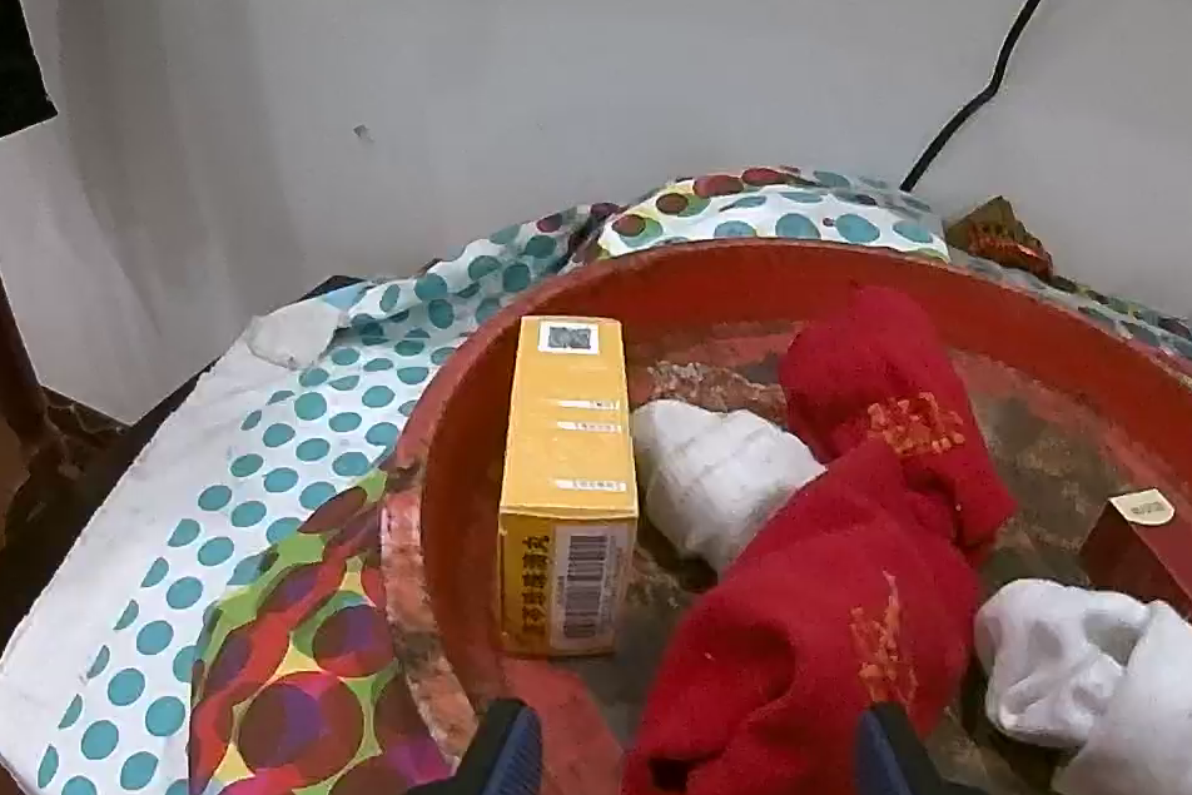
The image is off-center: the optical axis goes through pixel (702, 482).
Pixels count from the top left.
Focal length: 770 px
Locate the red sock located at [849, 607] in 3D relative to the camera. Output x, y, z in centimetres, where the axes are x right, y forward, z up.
(3.0, 14.8, -1.9)
